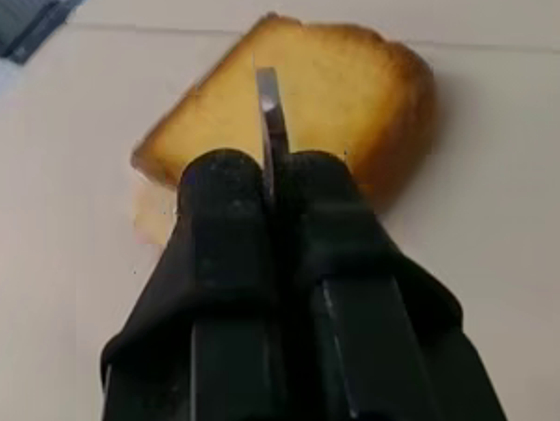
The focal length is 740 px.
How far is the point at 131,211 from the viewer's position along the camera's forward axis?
16.13 inches

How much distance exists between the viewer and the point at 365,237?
74 mm

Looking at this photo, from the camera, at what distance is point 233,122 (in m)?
0.353

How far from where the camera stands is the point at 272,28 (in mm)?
393

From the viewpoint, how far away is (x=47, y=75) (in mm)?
616

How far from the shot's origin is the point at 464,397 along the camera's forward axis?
0.067m

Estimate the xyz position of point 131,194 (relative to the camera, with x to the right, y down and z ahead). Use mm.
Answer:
(-87, -9, 421)

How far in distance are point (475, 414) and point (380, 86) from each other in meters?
0.258

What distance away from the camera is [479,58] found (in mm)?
338

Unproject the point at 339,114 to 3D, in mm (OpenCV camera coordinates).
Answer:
(25, -41, 315)

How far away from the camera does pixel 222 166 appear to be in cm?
9.2

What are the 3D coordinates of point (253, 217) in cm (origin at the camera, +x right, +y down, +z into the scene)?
(-0.3, 0.1, 8.1)

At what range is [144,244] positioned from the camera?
1.263 ft
